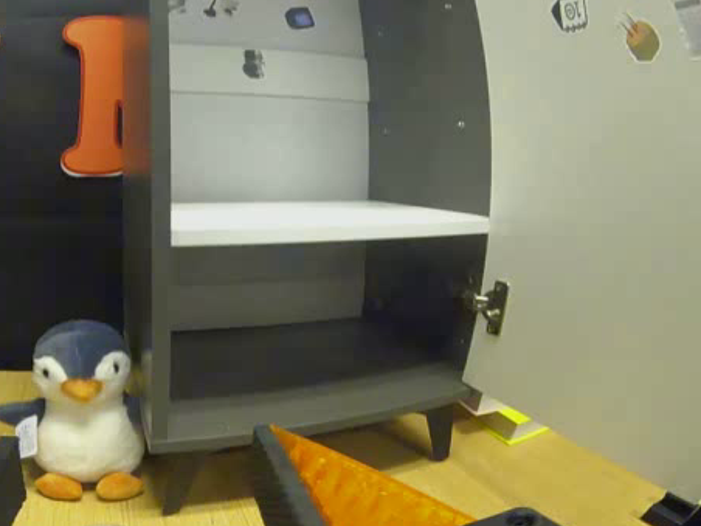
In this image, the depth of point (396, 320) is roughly 69.3 centimetres.
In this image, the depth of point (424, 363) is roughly 59.2 centimetres.
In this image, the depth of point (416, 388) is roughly 53.1 centimetres.
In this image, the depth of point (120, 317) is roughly 77.5 centimetres.
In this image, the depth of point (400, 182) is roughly 70.2 centimetres.
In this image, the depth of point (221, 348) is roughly 58.9 centimetres.
